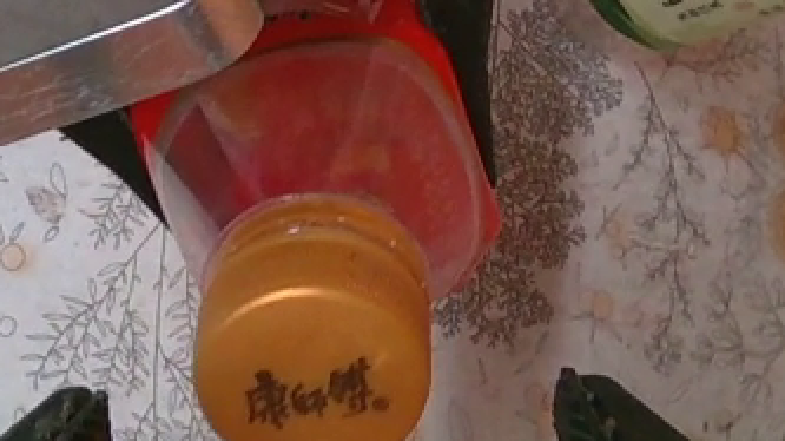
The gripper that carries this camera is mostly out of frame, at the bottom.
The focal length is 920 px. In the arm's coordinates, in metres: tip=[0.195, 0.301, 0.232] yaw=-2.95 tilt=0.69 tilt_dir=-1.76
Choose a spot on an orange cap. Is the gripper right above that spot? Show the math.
Orange cap: pixel (312, 369)
Where the gripper would land: (299, 406)
Error right in the image ≈ 0.001 m
Error up in the image ≈ 0.004 m
Image right, in the arm's axes = (cos(yaw), sin(yaw)) = (cos(-2.95), sin(-2.95)) = (-0.982, -0.190)
Image up, in the arm's axes = (-sin(yaw), cos(yaw)) = (0.190, -0.982)
Move = error right × image right + error up × image up = 0.001 × (-0.982, -0.190) + 0.004 × (0.190, -0.982) = (0.000, -0.004) m
Goal = tip + move = (0.195, 0.301) + (0.000, -0.004) = (0.195, 0.297) m
Distance to move = √(0.000² + (-0.004)²) = 0.004 m
Lined up (within 0.02 m)? 0.004 < 0.02, so yes
